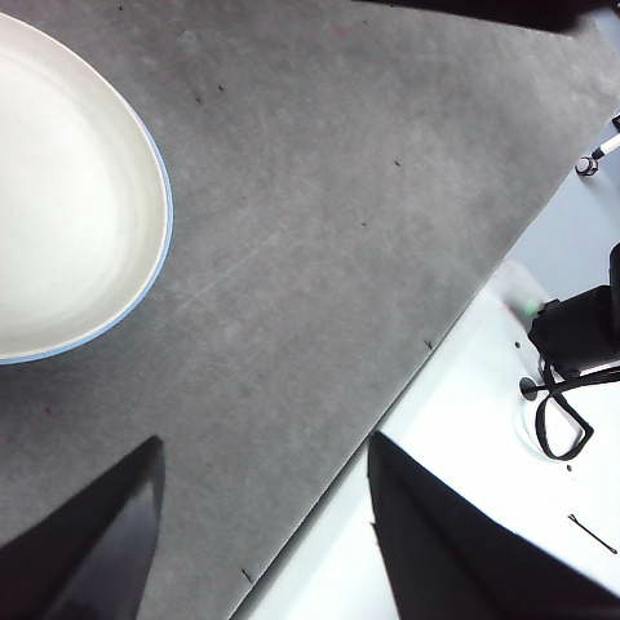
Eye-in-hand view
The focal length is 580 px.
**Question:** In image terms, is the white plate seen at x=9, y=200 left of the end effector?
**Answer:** yep

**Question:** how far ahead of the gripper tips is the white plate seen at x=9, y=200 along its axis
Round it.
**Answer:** 22 cm

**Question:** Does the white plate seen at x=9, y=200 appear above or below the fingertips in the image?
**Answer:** above

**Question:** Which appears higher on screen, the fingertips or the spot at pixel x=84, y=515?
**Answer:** the fingertips

